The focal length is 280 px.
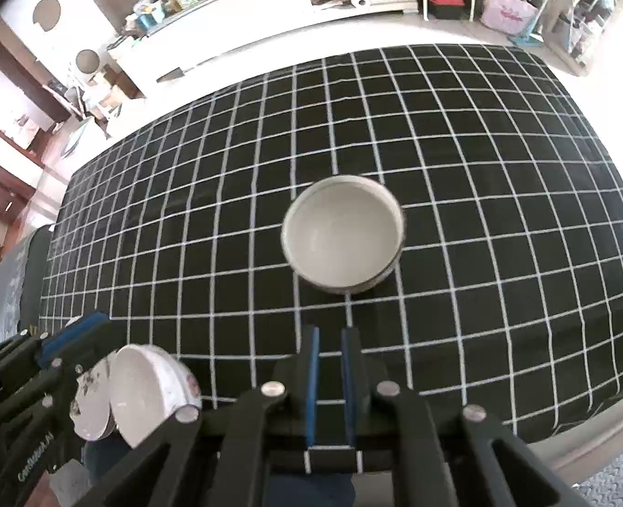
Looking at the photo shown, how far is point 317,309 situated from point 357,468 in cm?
15.9

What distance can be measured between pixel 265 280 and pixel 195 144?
261 mm

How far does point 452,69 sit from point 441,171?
0.21m

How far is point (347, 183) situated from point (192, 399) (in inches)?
9.35

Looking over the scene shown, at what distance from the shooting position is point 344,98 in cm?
34.3

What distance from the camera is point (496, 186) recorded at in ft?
0.82

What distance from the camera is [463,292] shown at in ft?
0.75

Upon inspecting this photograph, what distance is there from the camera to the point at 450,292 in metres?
0.23

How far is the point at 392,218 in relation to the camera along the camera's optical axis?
0.21m

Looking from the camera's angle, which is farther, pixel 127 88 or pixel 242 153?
pixel 127 88

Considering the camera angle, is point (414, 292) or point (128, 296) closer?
point (414, 292)

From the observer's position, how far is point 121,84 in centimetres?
127.9

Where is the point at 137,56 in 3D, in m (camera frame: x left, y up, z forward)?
(0.993, 1.096, 1.055)

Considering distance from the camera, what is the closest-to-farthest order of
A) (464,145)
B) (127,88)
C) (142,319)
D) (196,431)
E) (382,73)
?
(196,431) < (464,145) < (142,319) < (382,73) < (127,88)

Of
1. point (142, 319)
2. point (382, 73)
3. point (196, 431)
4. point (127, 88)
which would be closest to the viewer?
point (196, 431)

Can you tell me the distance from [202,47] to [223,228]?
1447 millimetres

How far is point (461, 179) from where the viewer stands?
0.864ft

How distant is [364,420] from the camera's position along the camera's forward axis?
0.07 meters

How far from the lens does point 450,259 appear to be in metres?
0.24

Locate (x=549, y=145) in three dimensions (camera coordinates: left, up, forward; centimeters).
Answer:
(-30.3, 14.3, 24.4)

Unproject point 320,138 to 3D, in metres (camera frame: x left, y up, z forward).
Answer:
(-0.009, 0.142, 0.326)

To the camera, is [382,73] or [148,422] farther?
[382,73]

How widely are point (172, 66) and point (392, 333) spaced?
1.74 m
